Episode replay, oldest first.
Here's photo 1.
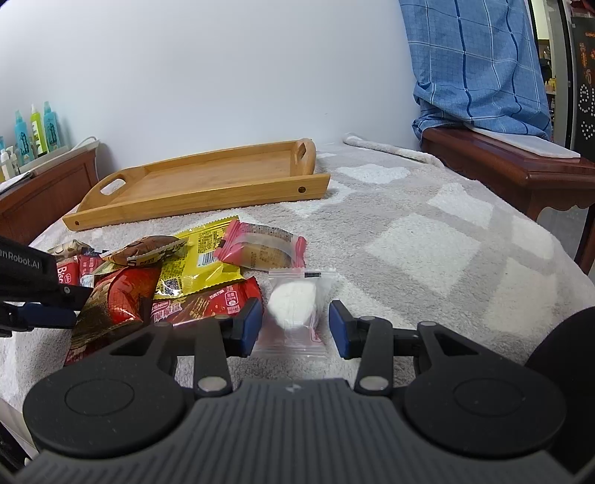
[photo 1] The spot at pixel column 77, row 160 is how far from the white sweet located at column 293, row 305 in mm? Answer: about 758mm
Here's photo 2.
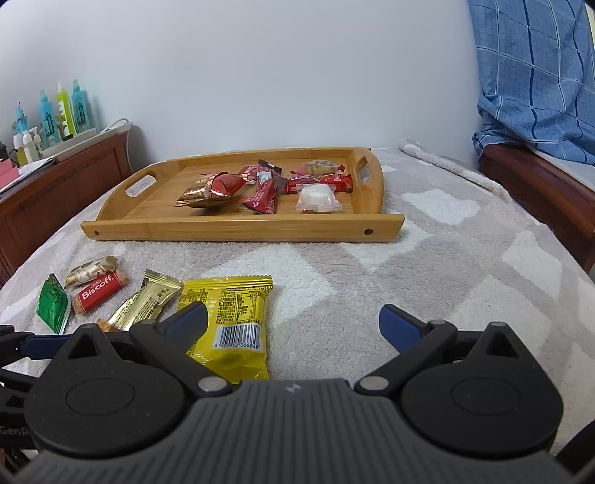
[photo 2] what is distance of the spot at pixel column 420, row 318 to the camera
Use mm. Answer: about 176mm
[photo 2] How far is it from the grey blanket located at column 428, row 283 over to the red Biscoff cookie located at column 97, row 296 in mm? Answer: about 287mm
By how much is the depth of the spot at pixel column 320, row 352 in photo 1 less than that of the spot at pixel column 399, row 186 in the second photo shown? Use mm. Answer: 208mm
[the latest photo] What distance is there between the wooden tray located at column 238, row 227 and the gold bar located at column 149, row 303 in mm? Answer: about 107mm
